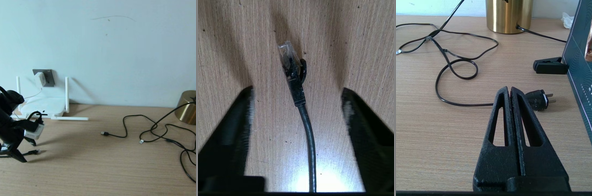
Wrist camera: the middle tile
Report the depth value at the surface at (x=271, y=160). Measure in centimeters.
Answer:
15.6 centimeters
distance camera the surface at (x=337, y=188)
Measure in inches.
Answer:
7.1 inches
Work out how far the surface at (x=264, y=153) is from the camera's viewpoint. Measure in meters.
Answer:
0.151 meters
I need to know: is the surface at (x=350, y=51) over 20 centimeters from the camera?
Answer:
no
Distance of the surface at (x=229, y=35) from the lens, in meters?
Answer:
0.105 meters
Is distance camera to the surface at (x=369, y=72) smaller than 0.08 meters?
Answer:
no
